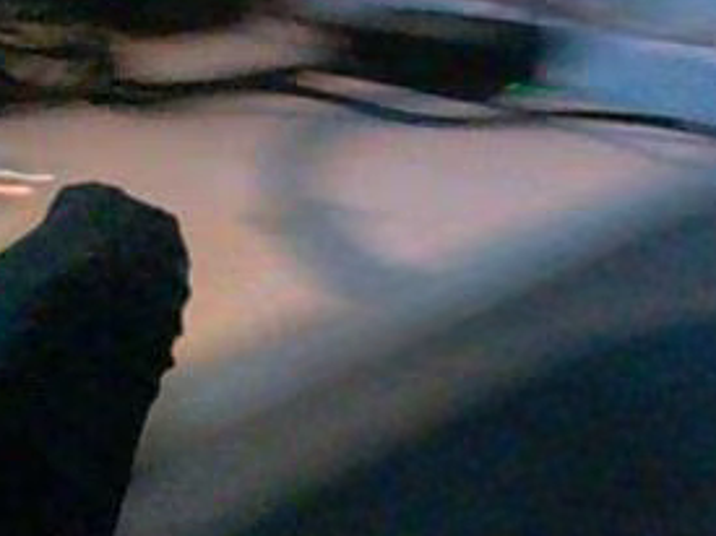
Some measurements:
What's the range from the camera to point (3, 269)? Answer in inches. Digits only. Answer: 3.3
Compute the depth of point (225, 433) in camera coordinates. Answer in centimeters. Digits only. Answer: 30.0
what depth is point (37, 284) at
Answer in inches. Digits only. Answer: 3.2
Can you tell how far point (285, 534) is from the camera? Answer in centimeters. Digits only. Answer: 28.6
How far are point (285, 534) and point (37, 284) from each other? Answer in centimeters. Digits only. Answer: 21.6
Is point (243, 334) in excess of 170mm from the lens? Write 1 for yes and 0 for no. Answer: 1
